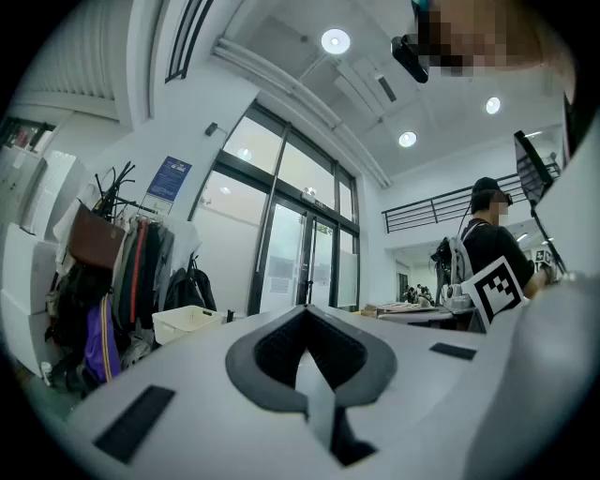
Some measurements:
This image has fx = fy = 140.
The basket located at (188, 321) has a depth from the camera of 27 inches.
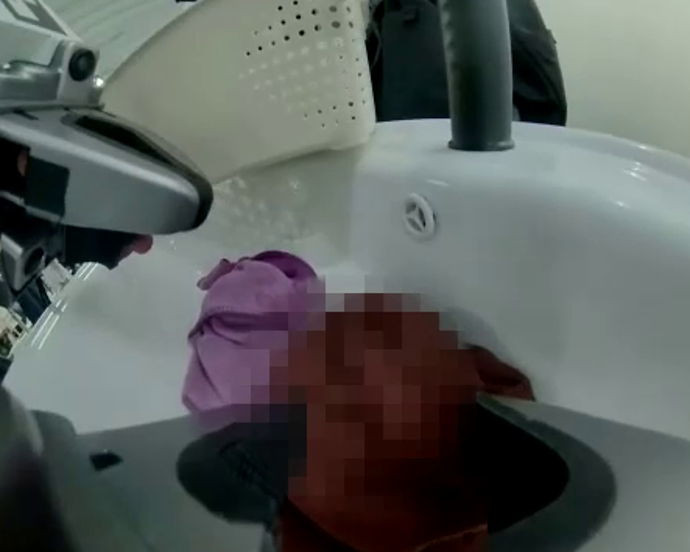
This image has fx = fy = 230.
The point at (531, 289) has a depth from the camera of 3 inches.
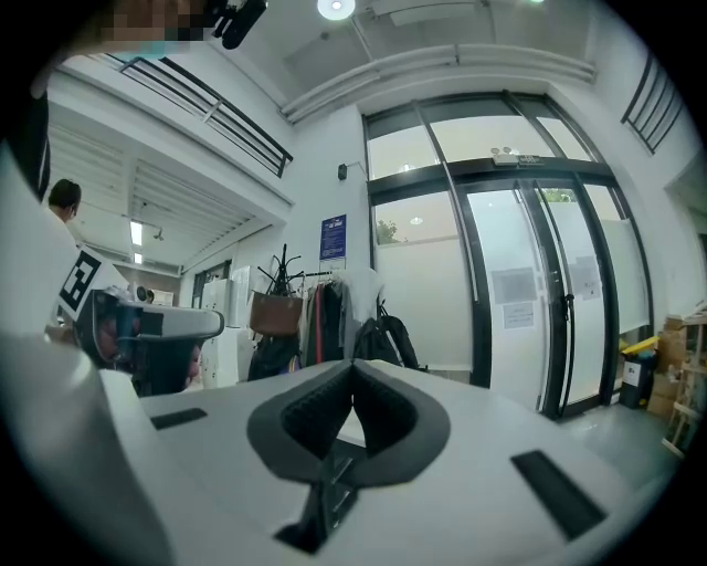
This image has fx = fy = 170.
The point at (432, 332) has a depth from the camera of 55 inches.
